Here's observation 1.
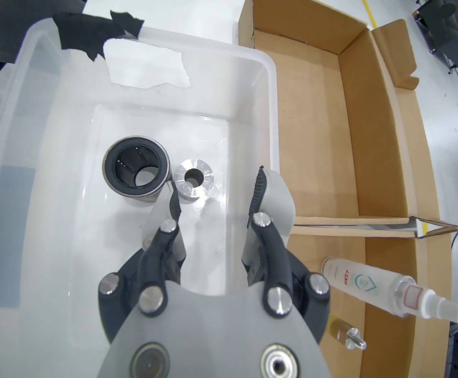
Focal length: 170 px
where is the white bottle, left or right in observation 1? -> right
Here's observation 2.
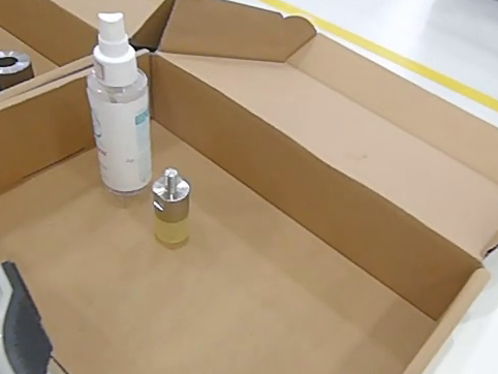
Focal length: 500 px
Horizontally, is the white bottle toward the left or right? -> left
